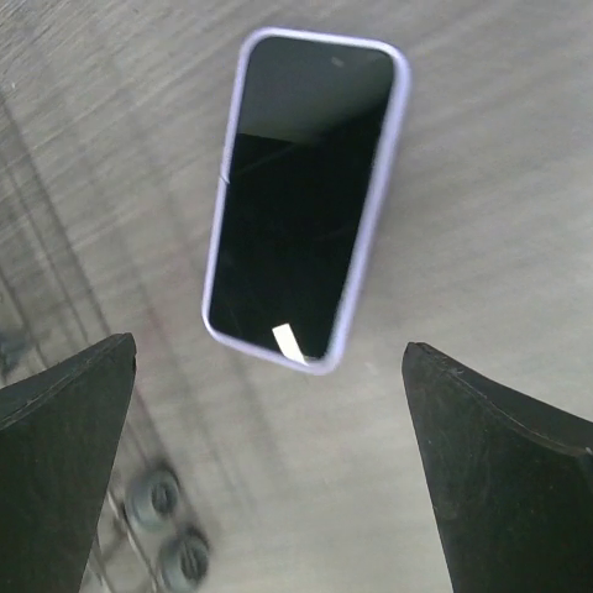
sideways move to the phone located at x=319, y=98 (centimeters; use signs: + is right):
2.1
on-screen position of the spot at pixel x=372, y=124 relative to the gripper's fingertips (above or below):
above
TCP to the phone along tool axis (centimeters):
12.4
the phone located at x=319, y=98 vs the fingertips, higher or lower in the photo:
higher
